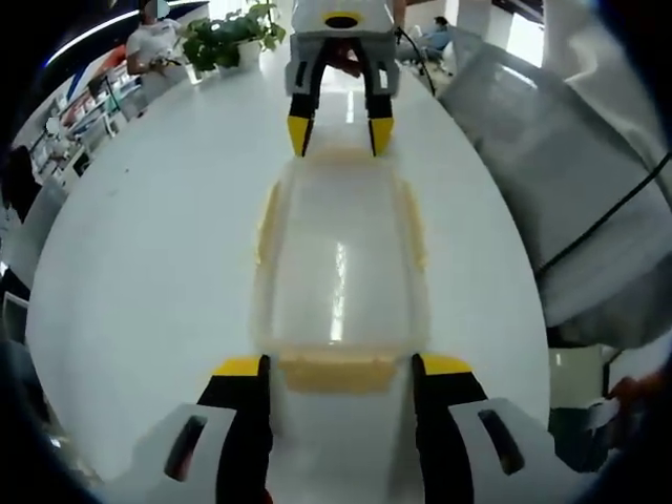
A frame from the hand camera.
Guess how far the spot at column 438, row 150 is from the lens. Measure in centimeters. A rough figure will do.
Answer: 23 cm
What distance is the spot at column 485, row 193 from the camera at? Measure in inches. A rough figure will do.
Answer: 8 in
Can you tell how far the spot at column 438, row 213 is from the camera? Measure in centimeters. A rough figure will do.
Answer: 18 cm
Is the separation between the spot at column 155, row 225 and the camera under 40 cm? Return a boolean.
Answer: true
